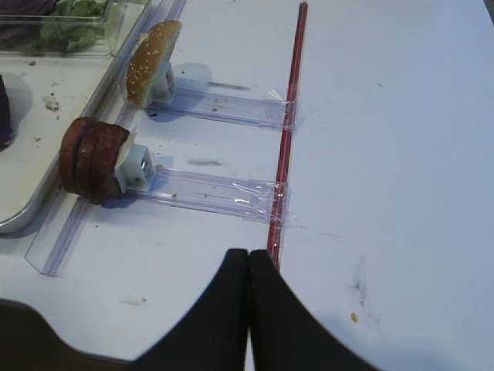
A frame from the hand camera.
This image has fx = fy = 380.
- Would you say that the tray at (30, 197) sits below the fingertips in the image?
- no
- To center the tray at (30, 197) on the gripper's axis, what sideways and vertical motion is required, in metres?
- left: 0.169 m, down: 0.052 m
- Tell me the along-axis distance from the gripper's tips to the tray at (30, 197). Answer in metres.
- 0.171 m
